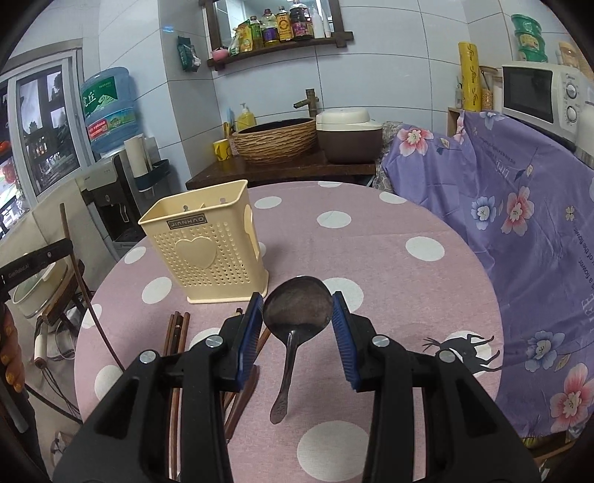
<question>Any idea how far pixel <421, 270> is from pixel <467, 109>? In millimetres, please. Number only.</question>
<answer>971</answer>
<question>Compute the depth of pixel <470, 153> in camera coordinates. In millimetres, please. Number only.</question>
<answer>666</answer>
<question>how far away is pixel <432, 142> from pixel <470, 153>
In millimetres, please. Number only.</question>
<answer>232</answer>
<question>Depth of pixel <432, 142> from the viewer? In millimetres, please. Number only.</question>
<answer>629</answer>
<question>If I drew a straight line from pixel <352, 157> to pixel <135, 385>, how long would it be? In millimetres, please. Number only.</question>
<answer>798</answer>
